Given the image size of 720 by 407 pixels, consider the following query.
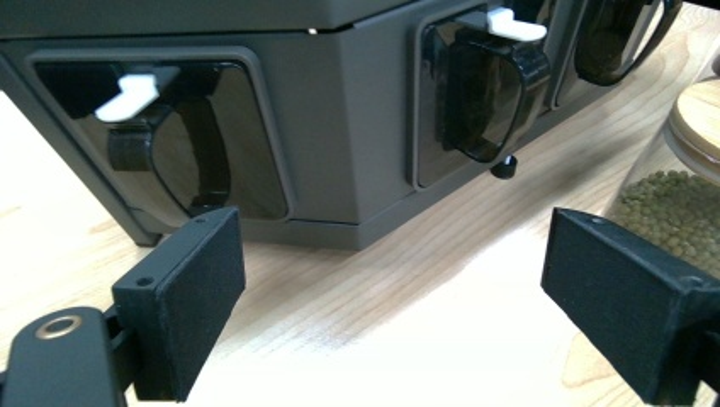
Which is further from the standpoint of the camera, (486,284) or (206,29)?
(486,284)

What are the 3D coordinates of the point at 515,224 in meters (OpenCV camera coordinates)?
(0.093, 0.012, 0.219)

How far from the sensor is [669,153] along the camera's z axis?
0.507 feet

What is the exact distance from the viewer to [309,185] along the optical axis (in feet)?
0.513

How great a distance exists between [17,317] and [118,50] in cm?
16.6

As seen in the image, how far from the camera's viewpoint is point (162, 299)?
63 millimetres

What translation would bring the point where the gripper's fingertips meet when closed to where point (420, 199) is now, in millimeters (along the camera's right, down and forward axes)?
(22, -10, 77)

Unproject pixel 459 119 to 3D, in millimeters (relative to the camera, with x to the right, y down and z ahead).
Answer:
(44, -38, 163)

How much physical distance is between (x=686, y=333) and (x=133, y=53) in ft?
0.520

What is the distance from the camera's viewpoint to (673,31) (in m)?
0.374

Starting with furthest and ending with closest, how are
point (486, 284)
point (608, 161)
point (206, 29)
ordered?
point (608, 161) > point (486, 284) > point (206, 29)

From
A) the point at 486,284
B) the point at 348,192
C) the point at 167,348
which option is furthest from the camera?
the point at 486,284

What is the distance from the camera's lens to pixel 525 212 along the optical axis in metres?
0.224

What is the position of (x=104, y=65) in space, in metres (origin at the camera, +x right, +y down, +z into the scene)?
(-0.086, -0.047, 0.123)

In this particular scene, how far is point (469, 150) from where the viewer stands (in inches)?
6.76

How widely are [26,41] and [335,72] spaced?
0.108m

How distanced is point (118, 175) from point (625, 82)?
377 mm

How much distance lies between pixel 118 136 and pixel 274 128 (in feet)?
0.165

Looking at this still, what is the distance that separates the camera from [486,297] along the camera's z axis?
0.191 m

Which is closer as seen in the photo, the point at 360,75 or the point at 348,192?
the point at 360,75

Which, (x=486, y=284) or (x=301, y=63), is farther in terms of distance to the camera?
(x=486, y=284)

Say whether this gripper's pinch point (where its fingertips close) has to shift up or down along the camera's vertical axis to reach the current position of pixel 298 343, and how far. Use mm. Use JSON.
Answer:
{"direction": "down", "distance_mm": 59}

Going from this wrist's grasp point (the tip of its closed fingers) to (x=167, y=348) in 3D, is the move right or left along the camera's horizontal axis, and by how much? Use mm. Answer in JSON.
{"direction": "left", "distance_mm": 44}

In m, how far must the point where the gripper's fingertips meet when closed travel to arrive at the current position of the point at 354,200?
0.048

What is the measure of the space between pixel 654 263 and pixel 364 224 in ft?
0.383

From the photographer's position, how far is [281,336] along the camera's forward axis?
17.7 cm

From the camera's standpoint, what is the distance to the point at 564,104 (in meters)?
0.242
